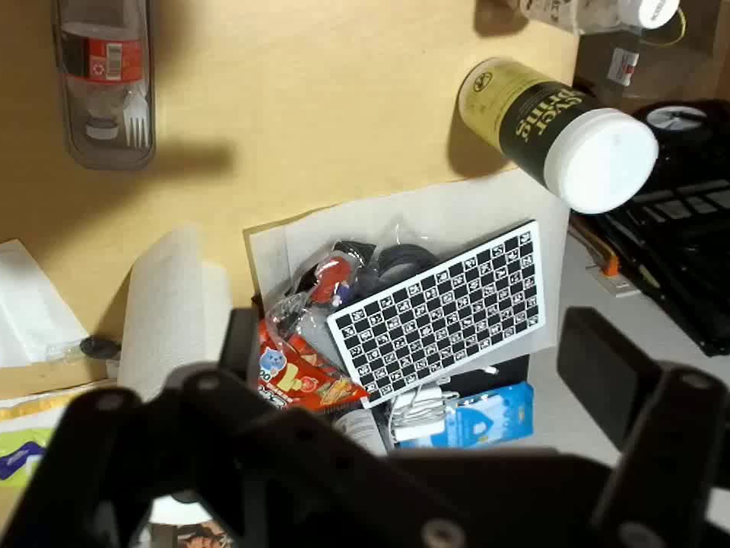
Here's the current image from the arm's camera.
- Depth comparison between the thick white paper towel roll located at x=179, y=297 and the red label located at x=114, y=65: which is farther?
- The thick white paper towel roll lies farther out.
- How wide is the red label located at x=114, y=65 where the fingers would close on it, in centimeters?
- Best guess: 3.2 cm.
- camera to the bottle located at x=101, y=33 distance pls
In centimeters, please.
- That's 45.4 cm.
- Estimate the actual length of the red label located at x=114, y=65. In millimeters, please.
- close to 46 mm
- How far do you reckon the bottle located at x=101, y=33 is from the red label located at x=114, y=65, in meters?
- Estimated: 0.026 m.
